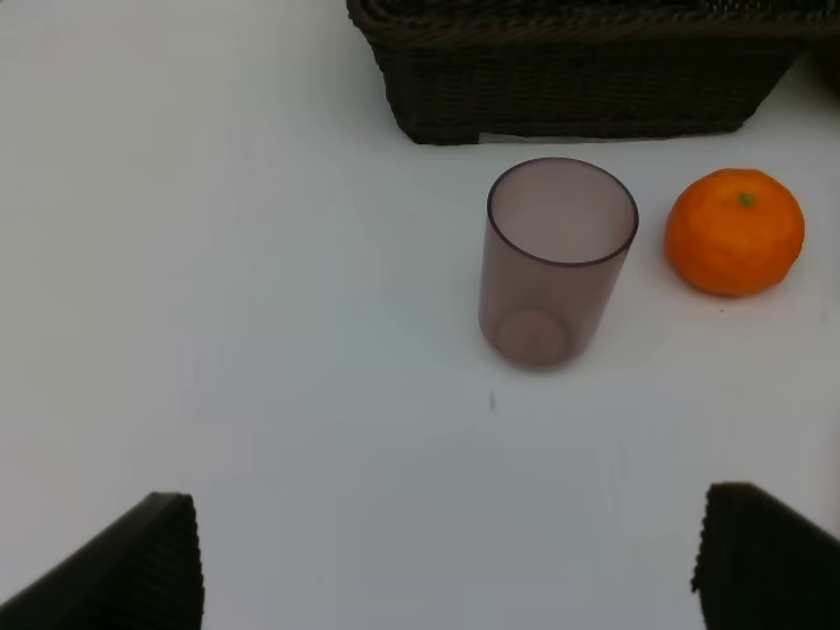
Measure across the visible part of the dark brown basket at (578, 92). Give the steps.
Physical size: about 24.0 cm
Edge pixels: (382, 72), (785, 72)
Size in pixels = 785 - 382 = 403 px
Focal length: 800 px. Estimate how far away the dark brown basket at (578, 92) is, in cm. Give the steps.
Depth = focal length * physical size / size in pixels = 800 * 24.0 / 403 = 47.6 cm
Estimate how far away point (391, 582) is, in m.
0.37
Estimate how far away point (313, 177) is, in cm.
51.3
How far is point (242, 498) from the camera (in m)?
0.39
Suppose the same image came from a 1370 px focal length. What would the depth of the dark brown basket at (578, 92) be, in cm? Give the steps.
Depth = focal length * physical size / size in pixels = 1370 * 24.0 / 403 = 81.6 cm
